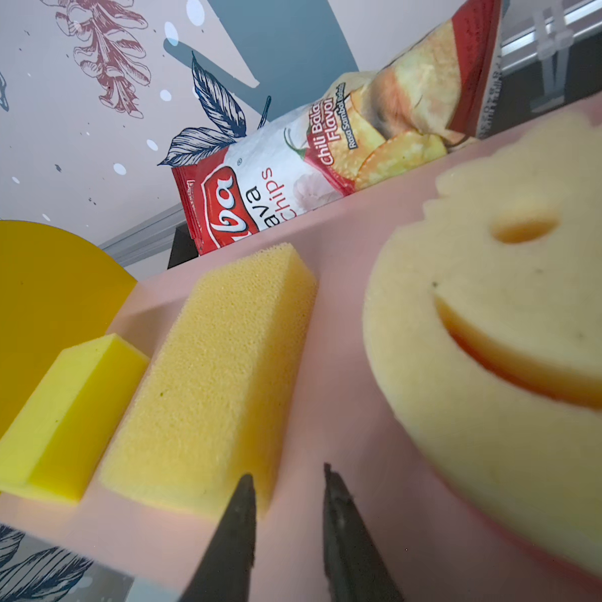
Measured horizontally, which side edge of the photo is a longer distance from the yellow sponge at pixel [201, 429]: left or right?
right
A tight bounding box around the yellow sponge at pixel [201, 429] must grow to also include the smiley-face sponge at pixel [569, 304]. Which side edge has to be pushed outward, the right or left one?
right
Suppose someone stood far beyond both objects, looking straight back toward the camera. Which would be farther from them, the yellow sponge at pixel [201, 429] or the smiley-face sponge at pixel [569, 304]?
the smiley-face sponge
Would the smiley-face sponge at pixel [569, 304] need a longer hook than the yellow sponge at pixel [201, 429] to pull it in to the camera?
no
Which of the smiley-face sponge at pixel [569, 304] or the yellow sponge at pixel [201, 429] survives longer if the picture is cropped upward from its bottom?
the smiley-face sponge
